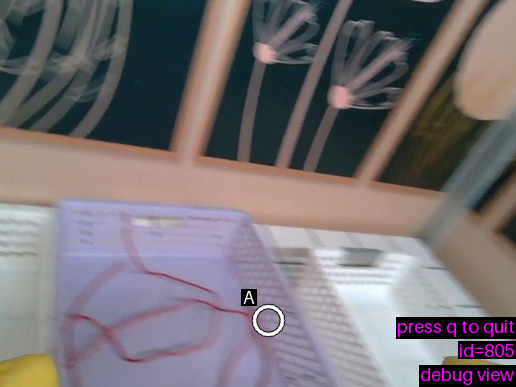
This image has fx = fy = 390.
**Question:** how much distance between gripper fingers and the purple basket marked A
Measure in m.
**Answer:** around 0.401 m

